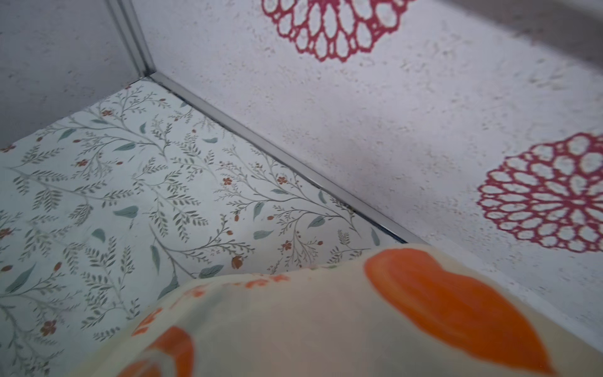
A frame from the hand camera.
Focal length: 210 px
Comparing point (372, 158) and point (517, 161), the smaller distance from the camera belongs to point (517, 161).
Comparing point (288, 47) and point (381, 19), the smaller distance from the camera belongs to point (381, 19).
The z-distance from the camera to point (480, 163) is twenty-seven centimetres.
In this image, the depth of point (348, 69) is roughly twenty-seven centimetres.
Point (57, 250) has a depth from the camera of twenty-seven centimetres.
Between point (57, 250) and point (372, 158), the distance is forty-five centimetres.
